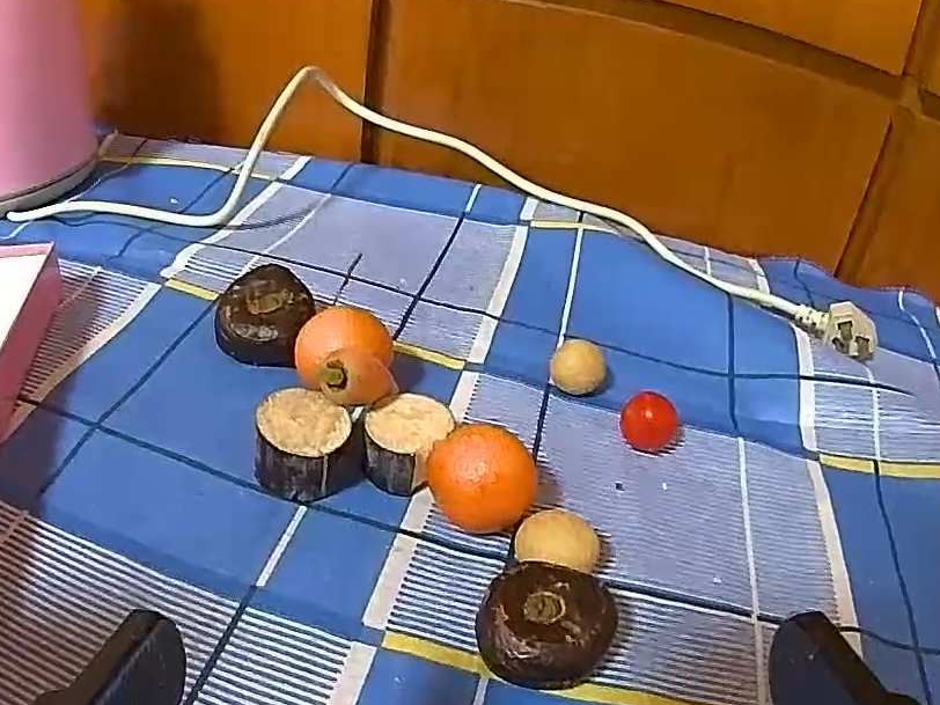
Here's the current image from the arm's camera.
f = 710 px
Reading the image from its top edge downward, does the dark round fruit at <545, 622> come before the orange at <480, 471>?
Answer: no
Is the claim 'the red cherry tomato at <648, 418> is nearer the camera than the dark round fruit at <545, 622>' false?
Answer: yes
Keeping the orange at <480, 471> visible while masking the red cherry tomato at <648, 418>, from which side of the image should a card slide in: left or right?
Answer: right
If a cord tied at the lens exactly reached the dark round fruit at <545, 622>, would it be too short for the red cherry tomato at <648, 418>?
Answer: yes
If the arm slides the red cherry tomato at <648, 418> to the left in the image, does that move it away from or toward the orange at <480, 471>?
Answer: toward
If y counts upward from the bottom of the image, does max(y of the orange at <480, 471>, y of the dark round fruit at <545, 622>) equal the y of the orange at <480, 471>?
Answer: yes
